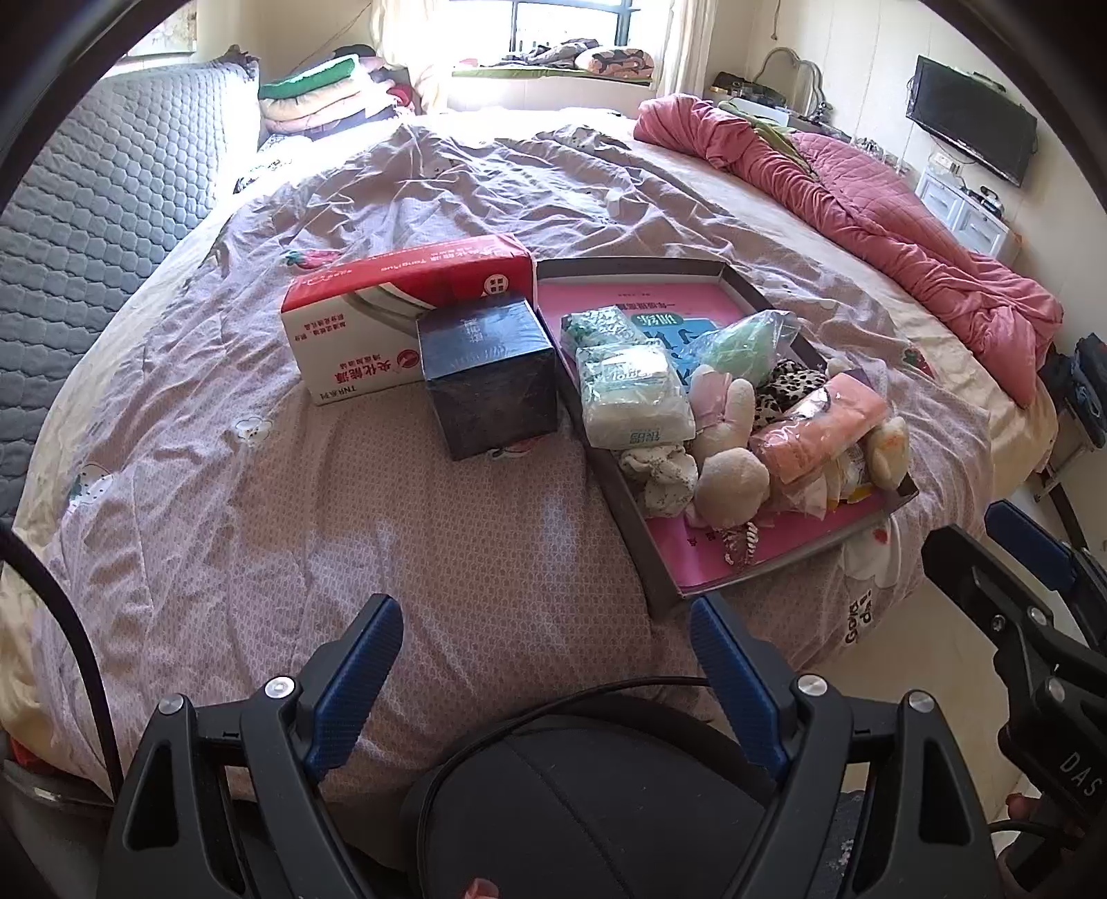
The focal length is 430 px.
(1) the dark cube box how wide
I need it in cm. Just the number.
Solution: 7.3
(2) How far away does the dark cube box sit from the point where this was shot (cm)? Just the number.
Solution: 22.3
(3) Tell me how far it is between the pink quilt @ <847, 204> and the dark cube box @ <490, 360>. I need it in cm. Just the number.
Solution: 92.2
